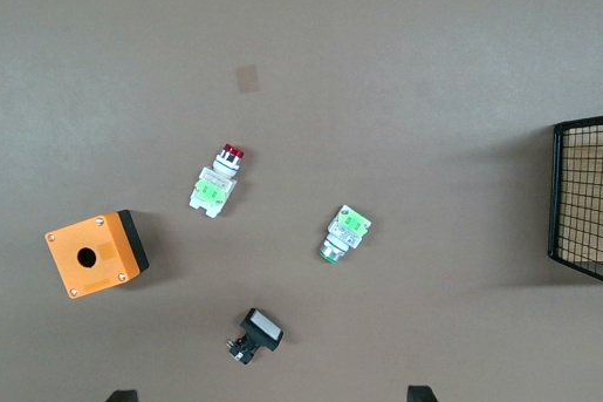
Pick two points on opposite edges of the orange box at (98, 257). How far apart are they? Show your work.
Actual size ≈ 7.4 cm
Opposite edges: (86, 220), (108, 286)
Size in pixels = sqrt((108 - 86)^2 + (286 - 220)^2) = 70 px
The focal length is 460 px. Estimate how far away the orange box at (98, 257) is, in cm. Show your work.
Distance from the camera = focal length * actual size / size in pixels = 460 * 7.4 / 70 = 48.6 cm
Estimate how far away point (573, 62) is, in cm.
50.3
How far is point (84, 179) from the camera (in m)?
0.540
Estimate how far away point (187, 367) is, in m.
0.574
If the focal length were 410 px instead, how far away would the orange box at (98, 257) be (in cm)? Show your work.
Distance from the camera = focal length * actual size / size in pixels = 410 * 7.4 / 70 = 43.3 cm
